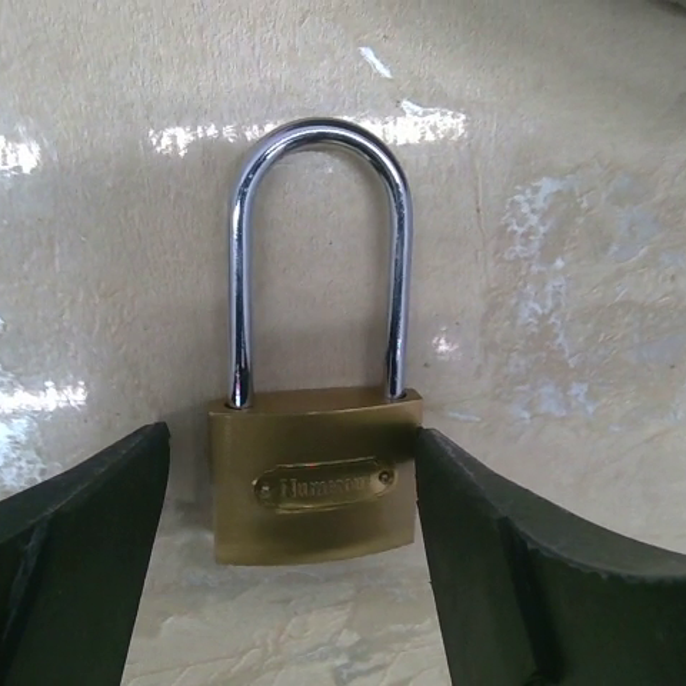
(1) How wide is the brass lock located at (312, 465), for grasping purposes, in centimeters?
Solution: ~4.8 centimeters
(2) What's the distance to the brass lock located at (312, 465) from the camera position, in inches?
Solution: ~5.7 inches
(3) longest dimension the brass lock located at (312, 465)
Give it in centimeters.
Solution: ~11.5 centimeters
